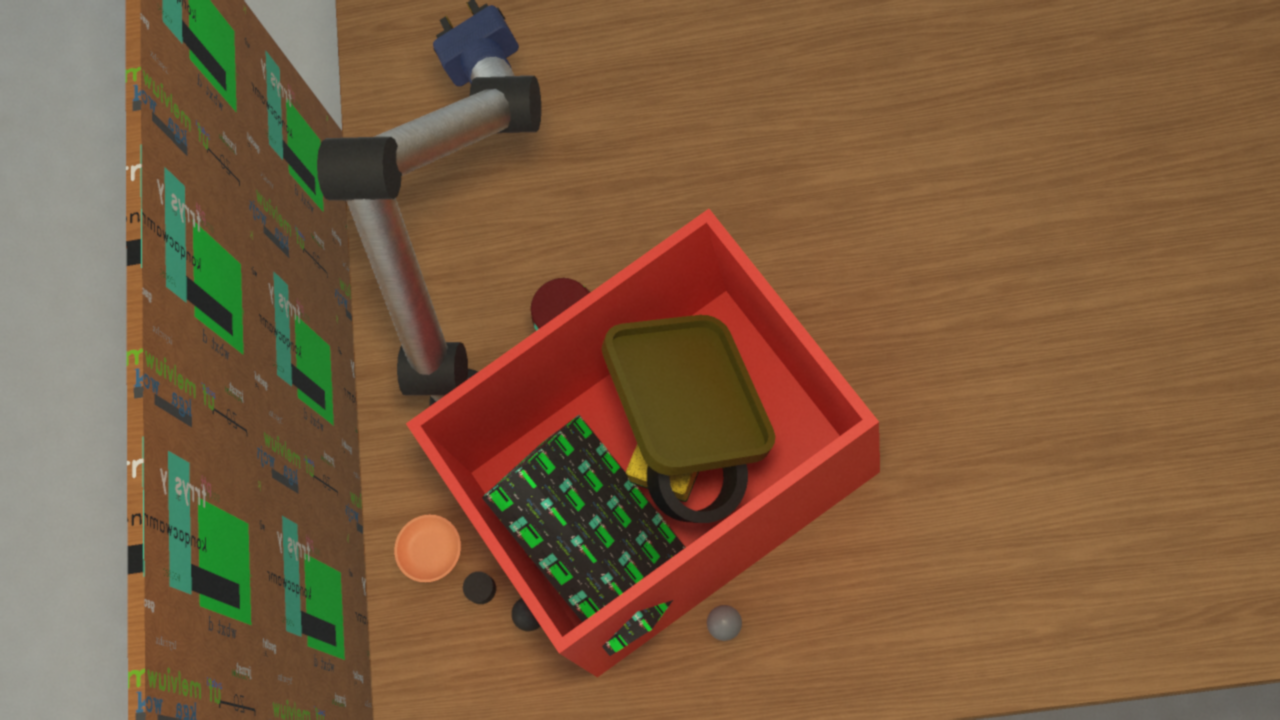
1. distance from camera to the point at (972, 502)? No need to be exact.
6 feet
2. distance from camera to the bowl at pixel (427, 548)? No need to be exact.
6 feet
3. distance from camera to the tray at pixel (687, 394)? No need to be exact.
6 feet
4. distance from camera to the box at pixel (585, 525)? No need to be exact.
5 feet
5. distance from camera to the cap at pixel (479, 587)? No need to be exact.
6 feet
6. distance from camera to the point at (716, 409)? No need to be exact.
6 feet
